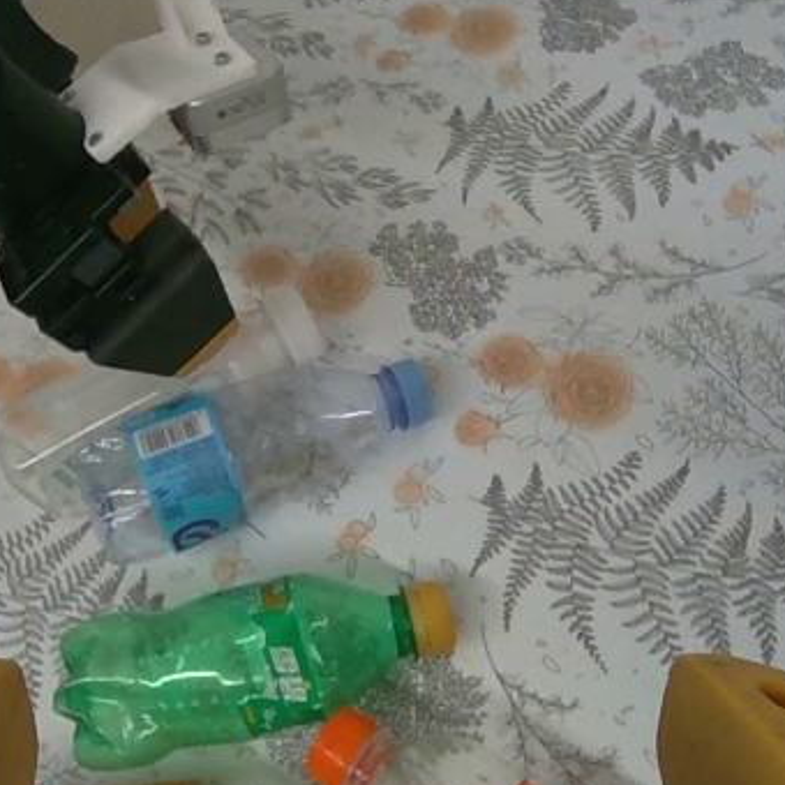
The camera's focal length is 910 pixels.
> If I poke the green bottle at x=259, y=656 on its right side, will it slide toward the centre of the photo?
no
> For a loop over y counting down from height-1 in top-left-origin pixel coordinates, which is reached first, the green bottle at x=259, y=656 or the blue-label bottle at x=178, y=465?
the green bottle
